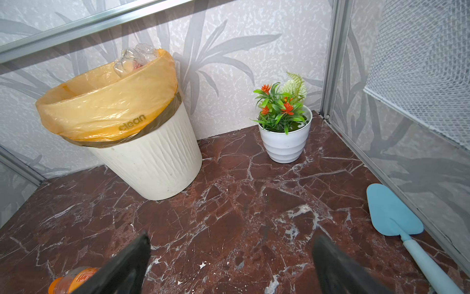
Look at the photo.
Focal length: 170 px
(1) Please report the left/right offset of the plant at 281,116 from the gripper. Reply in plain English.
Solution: Best guess: 4.5 inches right.
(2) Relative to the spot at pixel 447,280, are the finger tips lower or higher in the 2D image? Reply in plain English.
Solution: The finger tips are higher in the 2D image.
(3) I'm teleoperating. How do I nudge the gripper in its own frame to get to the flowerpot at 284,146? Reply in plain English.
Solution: Shift 5.5 inches right, 3.5 inches down and 11.5 inches forward.
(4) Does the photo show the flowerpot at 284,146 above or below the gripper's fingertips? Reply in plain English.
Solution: The flowerpot at 284,146 appears above the gripper's fingertips in the photo.
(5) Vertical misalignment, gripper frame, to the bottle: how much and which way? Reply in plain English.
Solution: Looks like 10.4 inches down.
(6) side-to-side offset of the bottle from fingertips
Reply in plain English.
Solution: It comes to 11.9 inches left.
